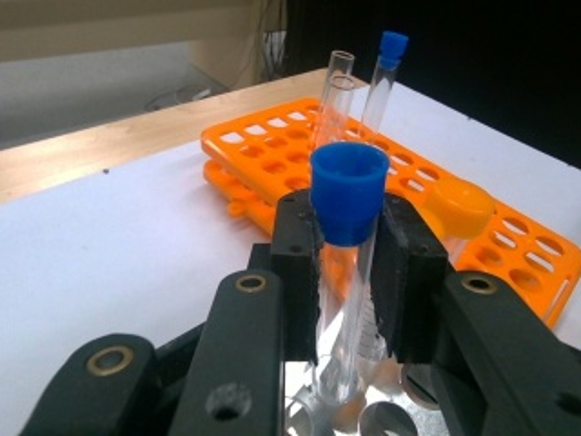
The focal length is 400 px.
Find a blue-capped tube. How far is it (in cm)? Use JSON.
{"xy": [349, 164], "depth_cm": 9.7}
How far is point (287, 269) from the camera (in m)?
0.078
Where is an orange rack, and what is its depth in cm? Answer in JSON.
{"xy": [258, 144], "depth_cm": 28.0}
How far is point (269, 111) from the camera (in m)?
0.320
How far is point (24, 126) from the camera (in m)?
1.497
